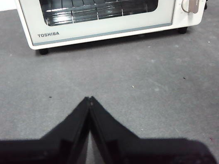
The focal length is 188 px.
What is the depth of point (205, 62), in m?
0.34
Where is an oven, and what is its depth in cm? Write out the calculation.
Pixel: (103, 35)
Edges: (17, 9), (204, 9)
Size in the image = 204 - 17 = 187 px
True size: about 36.2 cm
Depth = focal length * true size / size in the image = 188 * 36.2 / 187 = 36.4 cm
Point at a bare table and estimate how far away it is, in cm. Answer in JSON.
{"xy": [15, 90], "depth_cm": 32.5}
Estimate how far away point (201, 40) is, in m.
0.40
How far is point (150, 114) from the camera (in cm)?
25.6
